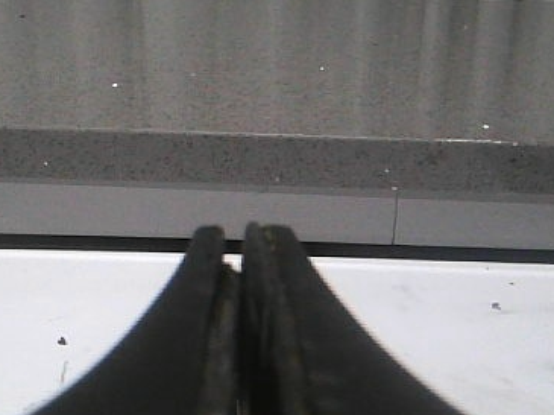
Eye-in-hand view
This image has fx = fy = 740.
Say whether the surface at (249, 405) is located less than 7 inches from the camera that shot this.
yes
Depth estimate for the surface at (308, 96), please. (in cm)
About 61.8 centimetres.
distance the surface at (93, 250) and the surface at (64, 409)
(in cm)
I'd say 50.8 centimetres.
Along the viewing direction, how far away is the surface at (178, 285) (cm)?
That's 10.4 centimetres.
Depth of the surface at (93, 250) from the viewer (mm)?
Somewhere near 564 millimetres.
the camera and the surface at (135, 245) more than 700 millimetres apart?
no
